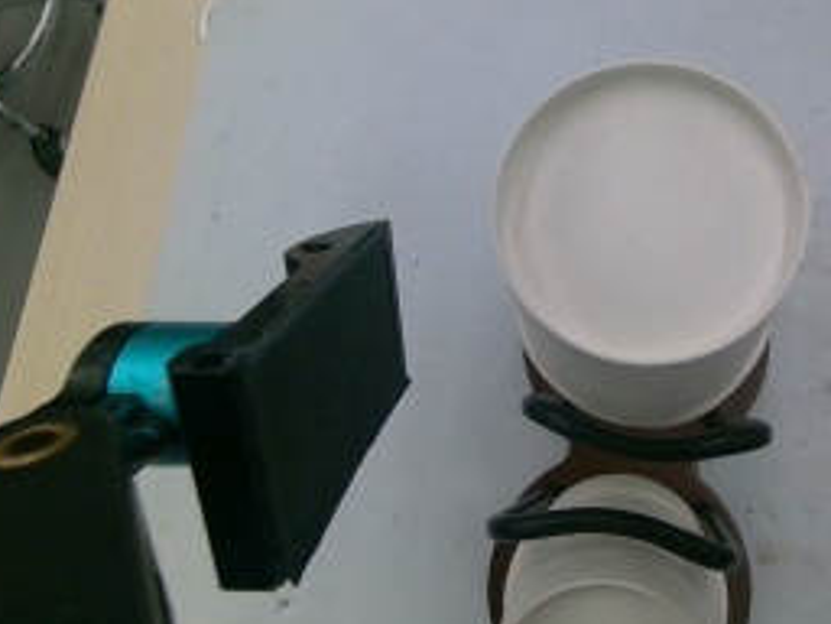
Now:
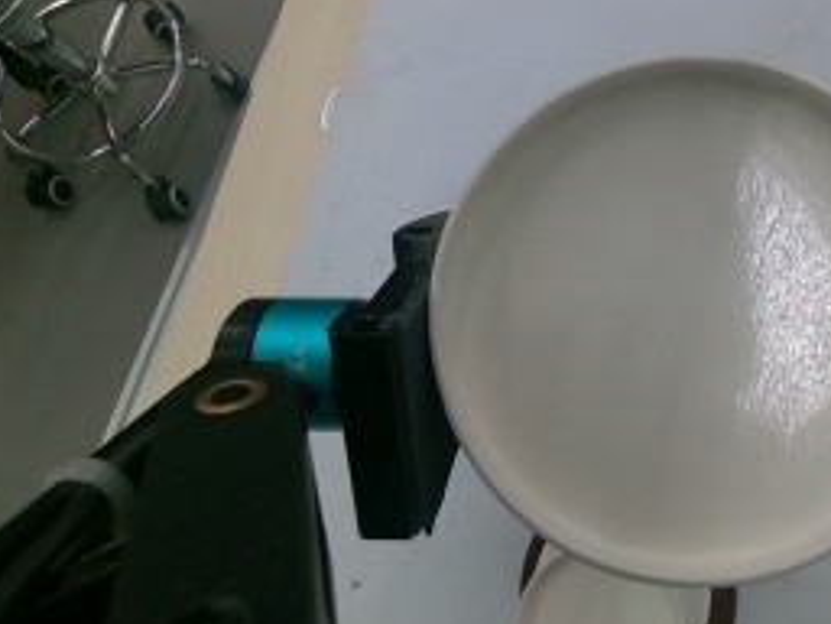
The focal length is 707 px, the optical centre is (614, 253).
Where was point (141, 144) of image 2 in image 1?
[17, 87]
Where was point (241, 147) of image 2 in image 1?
[98, 72]
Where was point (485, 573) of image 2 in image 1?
[444, 578]
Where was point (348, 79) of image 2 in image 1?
out of view
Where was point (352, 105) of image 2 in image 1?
[234, 10]
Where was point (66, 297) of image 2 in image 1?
out of view
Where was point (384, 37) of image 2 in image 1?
out of view
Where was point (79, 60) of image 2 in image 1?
out of view
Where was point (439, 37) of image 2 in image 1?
out of view
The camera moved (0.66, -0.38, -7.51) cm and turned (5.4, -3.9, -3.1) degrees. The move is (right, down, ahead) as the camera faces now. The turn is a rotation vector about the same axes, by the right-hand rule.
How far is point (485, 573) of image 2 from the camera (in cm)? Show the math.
Same point in image 1: (444, 578)
Lens distortion: small
Without the rotation = (444, 578) rotated by (-5.4, 3.9, 3.1) degrees = (468, 648)
Disparity in y = 648 - 573 = 75 px
Pixels from centre = 648 - 253 = 395 px
Depth = (focal length × move down - pixels from centre × move ahead) / disparity = (707 × (-0.38) - 395 × (-7.51)) / 75 = (-268.66 - (-2966.45)) / 75 = 2697.79 / 75 = 36.0 cm
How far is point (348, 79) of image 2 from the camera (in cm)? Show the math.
Same point in image 1: out of view, so can't triangulate
Depth by eye ≈ 47.1 cm
